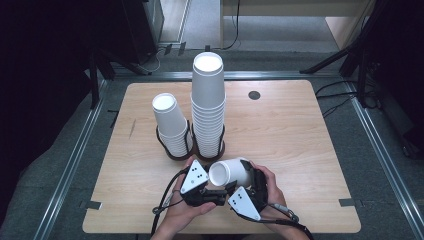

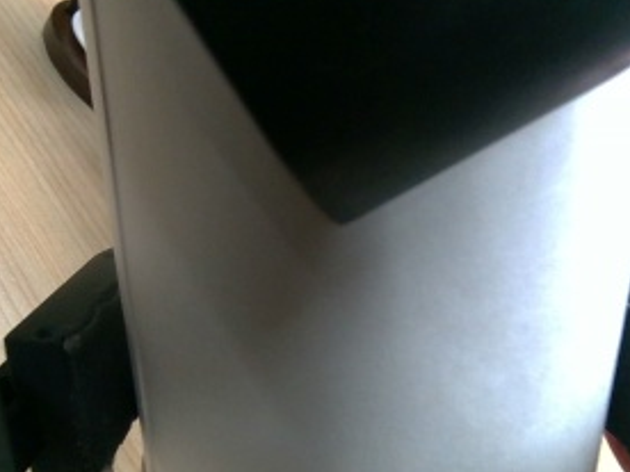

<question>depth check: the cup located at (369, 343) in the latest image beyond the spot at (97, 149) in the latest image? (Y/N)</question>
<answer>N</answer>
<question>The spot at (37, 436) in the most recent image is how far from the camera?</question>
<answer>0.064 m</answer>
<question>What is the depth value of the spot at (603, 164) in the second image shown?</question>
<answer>0.047 m</answer>
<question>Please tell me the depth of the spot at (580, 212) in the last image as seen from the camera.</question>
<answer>0.048 m</answer>
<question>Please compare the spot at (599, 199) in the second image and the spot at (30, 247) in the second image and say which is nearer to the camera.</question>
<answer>The spot at (599, 199) in the second image</answer>
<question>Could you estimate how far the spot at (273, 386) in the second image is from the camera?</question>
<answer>0.053 m</answer>
